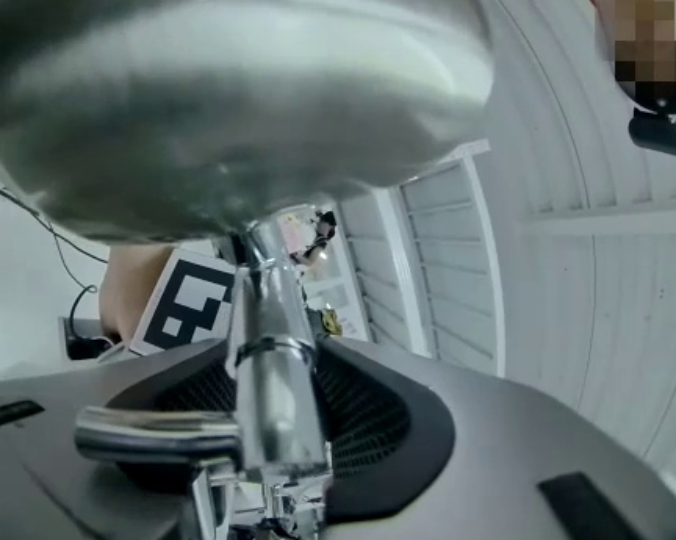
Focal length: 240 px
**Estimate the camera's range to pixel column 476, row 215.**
92 centimeters

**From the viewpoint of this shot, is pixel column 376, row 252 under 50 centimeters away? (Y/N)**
N

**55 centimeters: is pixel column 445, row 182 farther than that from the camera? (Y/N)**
Y

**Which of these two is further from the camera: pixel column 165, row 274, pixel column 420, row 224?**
Pixel column 420, row 224

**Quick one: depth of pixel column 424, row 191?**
120 centimeters

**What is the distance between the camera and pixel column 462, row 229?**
105 centimeters

